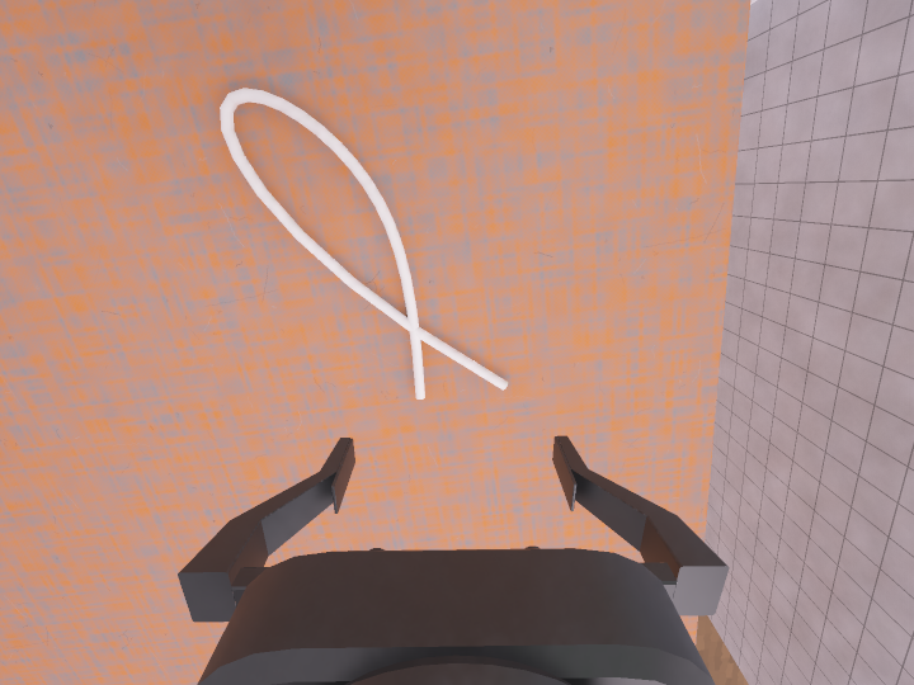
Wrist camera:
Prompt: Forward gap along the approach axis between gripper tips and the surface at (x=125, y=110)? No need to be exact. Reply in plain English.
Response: Around 9 cm to go.

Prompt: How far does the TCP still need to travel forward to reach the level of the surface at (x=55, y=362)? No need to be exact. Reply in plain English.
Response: The surface at (x=55, y=362): 9 cm.

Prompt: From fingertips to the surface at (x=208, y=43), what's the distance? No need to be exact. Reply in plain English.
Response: 21 cm away.

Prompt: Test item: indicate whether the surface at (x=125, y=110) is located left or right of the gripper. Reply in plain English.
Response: Left!

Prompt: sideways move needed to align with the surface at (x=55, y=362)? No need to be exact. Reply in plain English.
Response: Just about 23 cm left.

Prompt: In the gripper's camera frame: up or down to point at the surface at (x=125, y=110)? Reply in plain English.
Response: Up, in the image.

